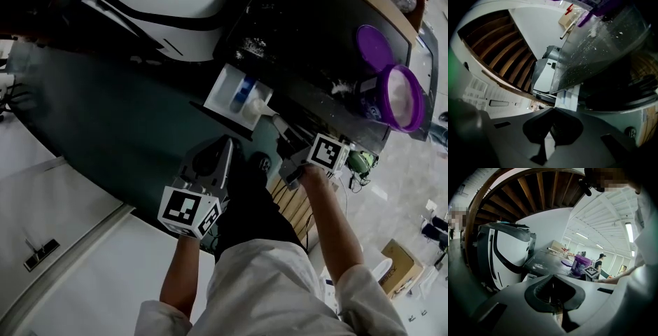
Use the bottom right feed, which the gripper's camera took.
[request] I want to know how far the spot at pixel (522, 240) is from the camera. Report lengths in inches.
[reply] From where the picture was taken, the spot at pixel (522, 240) is about 17.2 inches away.
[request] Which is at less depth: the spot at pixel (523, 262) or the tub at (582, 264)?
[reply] Comparing the spot at pixel (523, 262) and the tub at (582, 264), the smaller distance from the camera belongs to the tub at (582, 264).
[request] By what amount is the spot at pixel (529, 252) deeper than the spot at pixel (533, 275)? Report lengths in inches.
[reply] From the viewpoint, the spot at pixel (529, 252) is farther than the spot at pixel (533, 275) by approximately 34.0 inches.
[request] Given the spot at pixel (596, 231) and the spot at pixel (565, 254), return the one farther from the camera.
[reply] Between the spot at pixel (565, 254) and the spot at pixel (596, 231), the one that lies farther from the camera is the spot at pixel (596, 231).
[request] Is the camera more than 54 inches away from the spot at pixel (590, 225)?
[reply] Yes
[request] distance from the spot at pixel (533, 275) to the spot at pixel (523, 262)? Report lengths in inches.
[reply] The distance separating the spot at pixel (533, 275) and the spot at pixel (523, 262) is roughly 14.2 inches.
